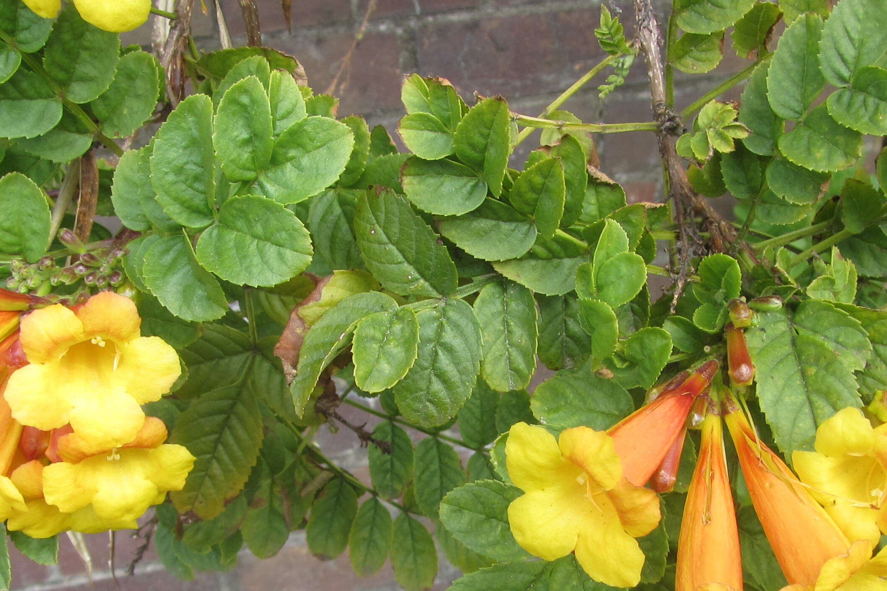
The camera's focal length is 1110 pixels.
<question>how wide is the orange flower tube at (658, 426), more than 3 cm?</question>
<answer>no</answer>
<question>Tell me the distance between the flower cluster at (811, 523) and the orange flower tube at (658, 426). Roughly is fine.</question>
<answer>about 4 cm</answer>
